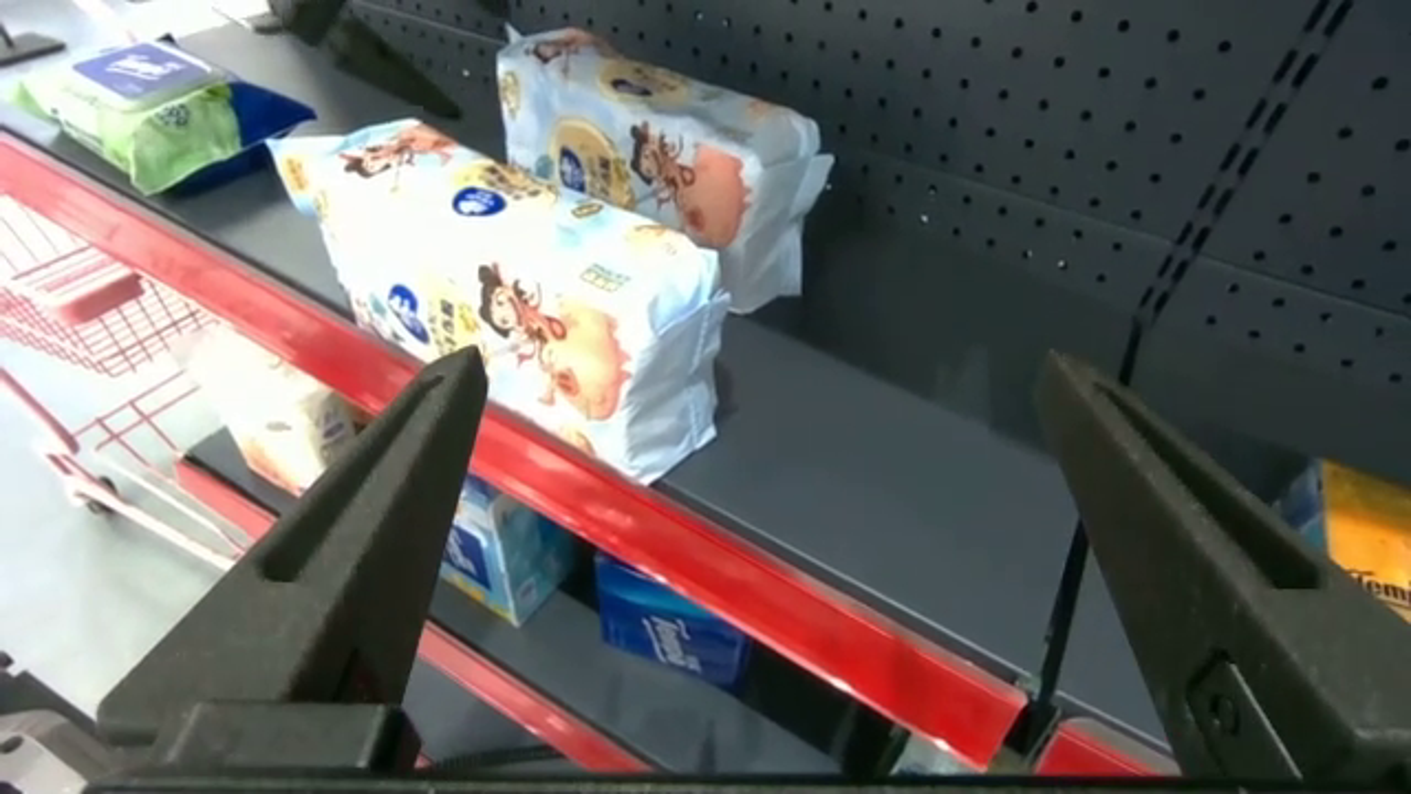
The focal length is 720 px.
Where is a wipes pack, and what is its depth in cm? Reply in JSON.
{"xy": [684, 151], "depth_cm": 39.7}
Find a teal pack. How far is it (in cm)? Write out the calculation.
Position in the image: (179, 122)
Edge pixels: (49, 69), (259, 165)
Apparent size = √((259 - 49)² + (165 - 69)²) = 231 px
Physical size ≈ 16.3 cm
Distance from the camera = focal length × physical size / apparent size = 720 × 16.3 / 231 = 50.8 cm
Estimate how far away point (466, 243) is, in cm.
31.1
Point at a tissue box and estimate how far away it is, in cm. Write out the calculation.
Position in the image: (658, 627)
Edge pixels: (598, 594), (744, 667)
Apparent size = √((744 - 598)² + (667 - 594)²) = 163 px
Physical size ≈ 14.8 cm
Distance from the camera = focal length × physical size / apparent size = 720 × 14.8 / 163 = 65.4 cm
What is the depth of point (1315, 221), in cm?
39.5
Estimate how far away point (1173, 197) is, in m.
0.42
